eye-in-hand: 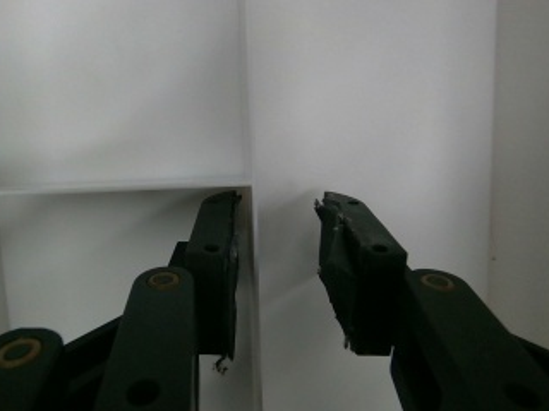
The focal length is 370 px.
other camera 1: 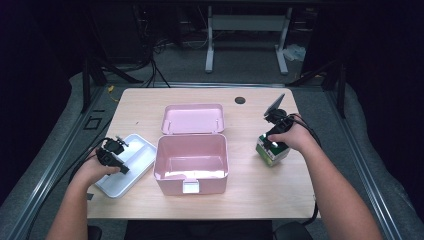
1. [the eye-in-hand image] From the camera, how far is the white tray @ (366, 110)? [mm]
Approximately 114 mm.
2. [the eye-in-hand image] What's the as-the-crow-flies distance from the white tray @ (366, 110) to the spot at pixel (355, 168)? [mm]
About 18 mm, straight-line.
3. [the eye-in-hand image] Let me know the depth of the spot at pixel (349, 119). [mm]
Approximately 113 mm.
